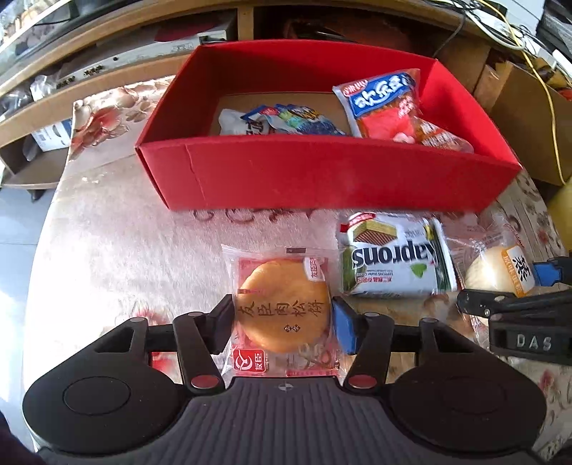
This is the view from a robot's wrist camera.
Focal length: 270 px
**Question:** which one closer to camera, pixel column 436, row 107 or pixel column 364, row 184?
**Answer:** pixel column 364, row 184

**Question:** Measure the straight-line distance from pixel column 241, row 154 to pixel column 436, row 107.
**Answer:** 25.7 cm

**Question:** By how much does the camera's distance to pixel column 177, row 51 exceed its distance to pixel column 259, row 334?
**Answer:** 14.6 cm

**Question:** What distance is pixel column 502, row 147 from the camera at?
**Answer:** 16.3 cm

**Question:** Estimate the true distance between pixel column 364, row 184 and pixel column 216, row 295.
**Answer:** 12.3 cm

